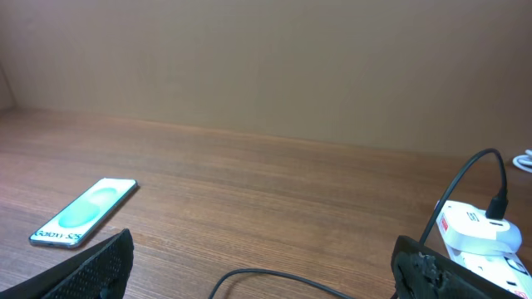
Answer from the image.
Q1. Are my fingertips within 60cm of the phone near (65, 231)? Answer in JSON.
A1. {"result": true}

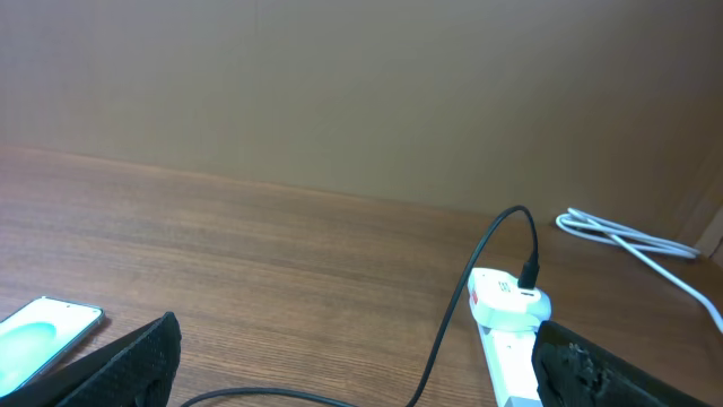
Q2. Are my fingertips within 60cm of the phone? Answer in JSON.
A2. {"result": true}

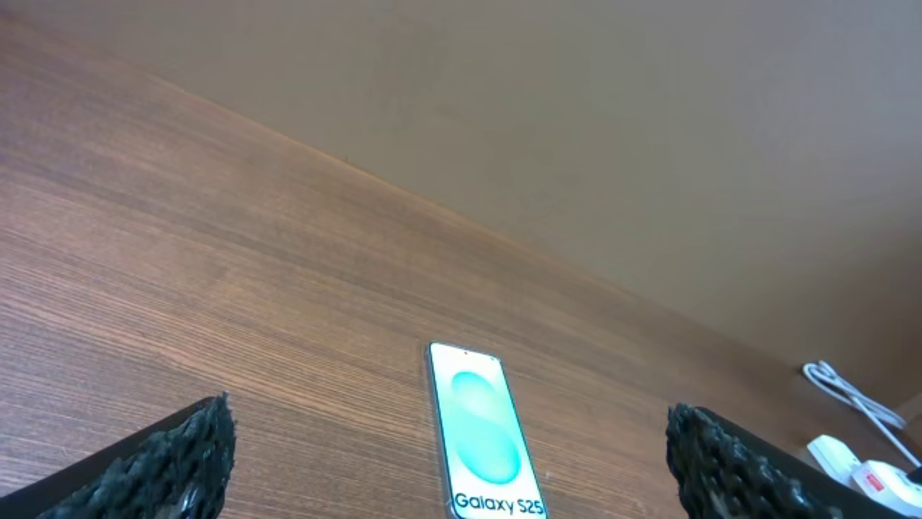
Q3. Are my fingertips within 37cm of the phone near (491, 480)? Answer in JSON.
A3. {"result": true}

